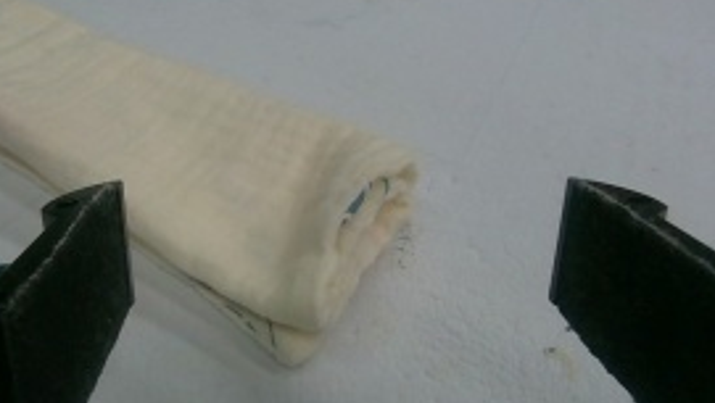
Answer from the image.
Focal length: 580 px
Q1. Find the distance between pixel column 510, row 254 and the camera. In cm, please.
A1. 18.9

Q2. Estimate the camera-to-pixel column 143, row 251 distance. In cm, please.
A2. 16.8

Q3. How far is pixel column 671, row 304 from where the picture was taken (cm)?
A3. 8.2

